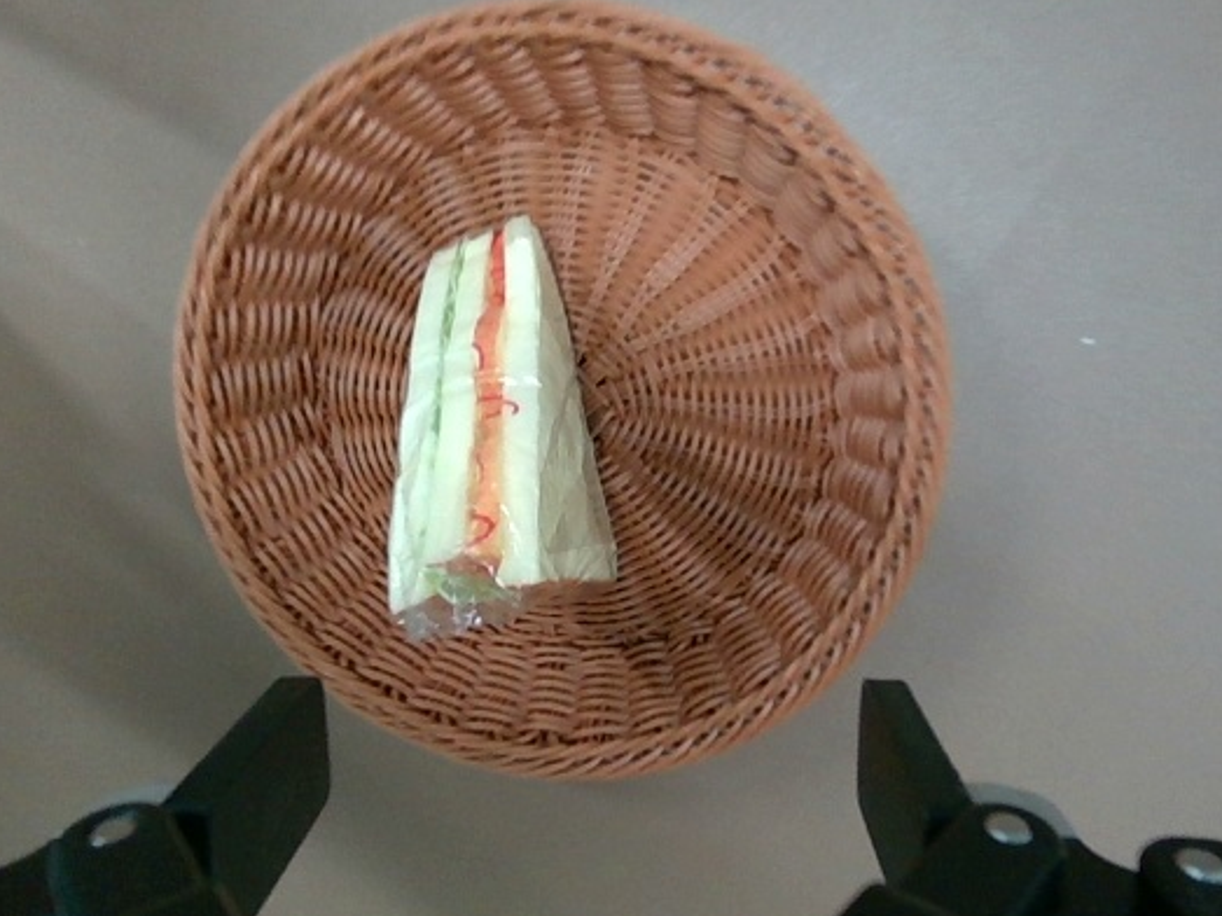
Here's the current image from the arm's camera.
(1) Sliding the camera sideways to centre the basket at (814,321), which way should it move, left or right?
Solution: right
(2) Which would leave less of the scene visible when the robot holds it up to its camera, the basket at (814,321) or the sandwich?
Solution: the basket
